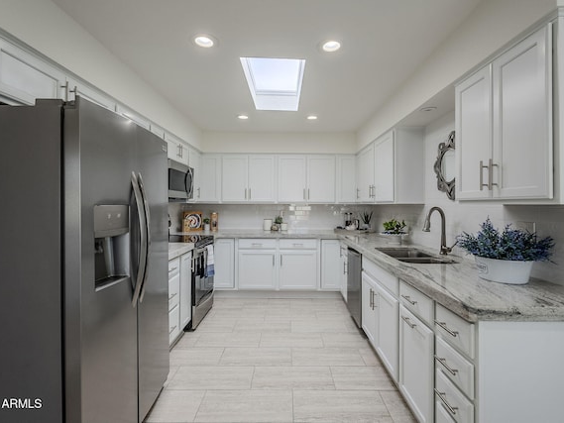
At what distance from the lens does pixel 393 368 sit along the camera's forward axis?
200 cm

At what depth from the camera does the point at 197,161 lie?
4.32 metres

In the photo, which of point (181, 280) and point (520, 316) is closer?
point (520, 316)

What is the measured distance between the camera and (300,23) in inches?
72.5

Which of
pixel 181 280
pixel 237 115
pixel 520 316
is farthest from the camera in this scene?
pixel 237 115

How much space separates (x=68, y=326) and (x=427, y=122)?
3.16 m

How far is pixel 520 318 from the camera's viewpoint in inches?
43.1

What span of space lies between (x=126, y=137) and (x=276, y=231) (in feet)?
10.7

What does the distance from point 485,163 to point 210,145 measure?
3.83 metres

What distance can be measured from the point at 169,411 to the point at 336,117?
348cm

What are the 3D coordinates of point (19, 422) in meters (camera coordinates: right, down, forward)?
(-1.06, 0.85, 1.17)

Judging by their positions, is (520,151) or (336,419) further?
(336,419)

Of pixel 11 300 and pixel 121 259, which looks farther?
pixel 121 259

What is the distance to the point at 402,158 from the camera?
298 cm

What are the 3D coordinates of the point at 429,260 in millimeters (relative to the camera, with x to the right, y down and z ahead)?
(1211, 397, 2300)

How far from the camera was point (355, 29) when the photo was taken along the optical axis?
73.9 inches

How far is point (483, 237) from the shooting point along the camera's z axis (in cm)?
148

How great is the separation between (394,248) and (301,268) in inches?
65.5

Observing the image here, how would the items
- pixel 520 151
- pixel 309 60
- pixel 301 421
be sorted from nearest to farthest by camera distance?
1. pixel 520 151
2. pixel 301 421
3. pixel 309 60

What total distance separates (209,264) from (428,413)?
2668mm

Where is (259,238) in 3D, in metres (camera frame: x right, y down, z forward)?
(-0.33, 0.39, 4.16)

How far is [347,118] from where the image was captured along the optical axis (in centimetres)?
378

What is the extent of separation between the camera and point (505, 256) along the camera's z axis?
1414mm
